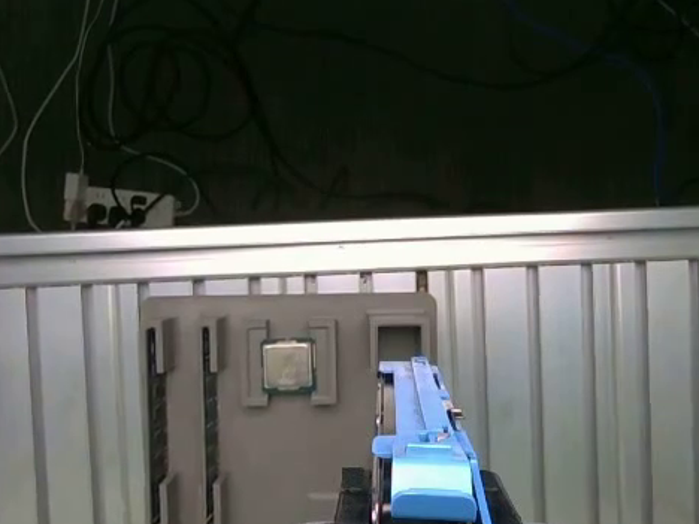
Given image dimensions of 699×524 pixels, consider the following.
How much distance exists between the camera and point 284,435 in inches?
16.56

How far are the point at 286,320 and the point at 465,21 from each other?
1.032 meters

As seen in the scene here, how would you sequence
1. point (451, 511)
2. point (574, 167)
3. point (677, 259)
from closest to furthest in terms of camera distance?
point (451, 511) < point (677, 259) < point (574, 167)

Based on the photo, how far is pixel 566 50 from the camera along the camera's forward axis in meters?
1.234

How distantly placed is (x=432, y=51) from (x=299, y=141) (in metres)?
0.340

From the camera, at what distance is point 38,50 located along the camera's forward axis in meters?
1.298

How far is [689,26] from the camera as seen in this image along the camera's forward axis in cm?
122.2

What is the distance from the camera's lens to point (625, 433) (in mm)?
418

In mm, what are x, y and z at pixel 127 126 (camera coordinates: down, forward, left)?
(-288, 1283, 468)

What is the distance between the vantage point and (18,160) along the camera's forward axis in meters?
1.300

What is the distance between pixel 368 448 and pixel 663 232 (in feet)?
0.871

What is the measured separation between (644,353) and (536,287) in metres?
0.094

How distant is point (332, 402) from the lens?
0.408 m

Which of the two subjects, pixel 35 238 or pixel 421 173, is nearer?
pixel 35 238

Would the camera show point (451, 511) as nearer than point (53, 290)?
Yes

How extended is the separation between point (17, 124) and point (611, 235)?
4.230 feet

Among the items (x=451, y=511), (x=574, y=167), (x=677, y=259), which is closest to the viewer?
(x=451, y=511)

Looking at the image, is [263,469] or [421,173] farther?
[421,173]

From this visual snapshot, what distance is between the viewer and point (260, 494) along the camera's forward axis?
1.388ft

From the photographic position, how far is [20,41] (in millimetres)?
1301

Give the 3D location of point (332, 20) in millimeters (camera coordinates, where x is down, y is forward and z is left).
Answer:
(-511, 1253, 35)

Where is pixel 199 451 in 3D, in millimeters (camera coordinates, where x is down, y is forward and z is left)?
(134, 422, 105)

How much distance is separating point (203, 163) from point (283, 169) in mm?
168
